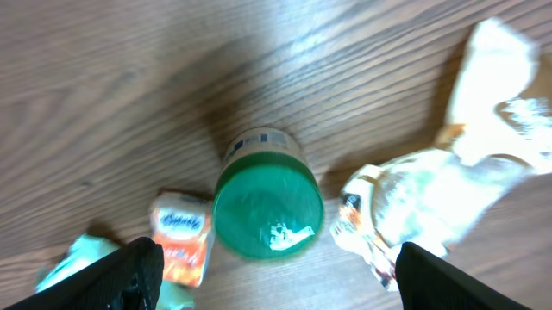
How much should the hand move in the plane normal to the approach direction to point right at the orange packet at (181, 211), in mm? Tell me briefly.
Move the gripper 75 millimetres left and 64 millimetres down.
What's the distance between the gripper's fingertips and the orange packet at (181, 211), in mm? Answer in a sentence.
Measured at the fingertips, my distance to the orange packet at (181, 211) is 146 millimetres.
